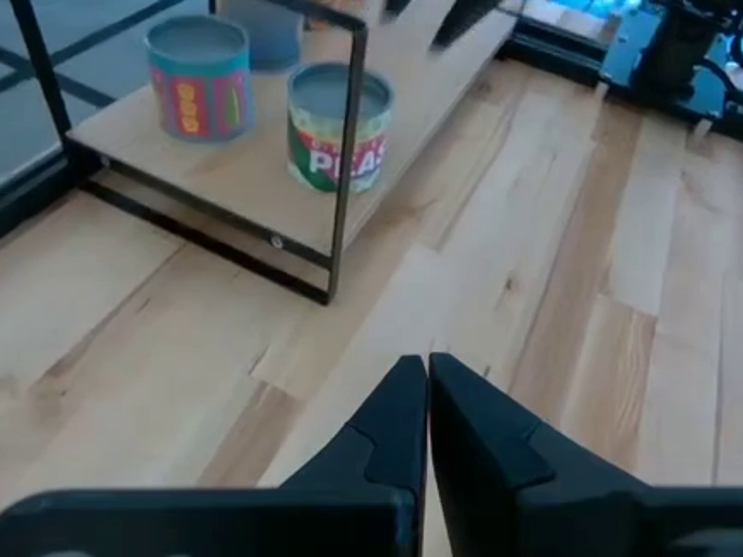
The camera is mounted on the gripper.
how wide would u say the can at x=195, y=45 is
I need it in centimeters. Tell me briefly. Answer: roughly 6.1 cm
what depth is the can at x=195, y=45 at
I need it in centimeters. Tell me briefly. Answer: Somewhere near 34.9 cm.
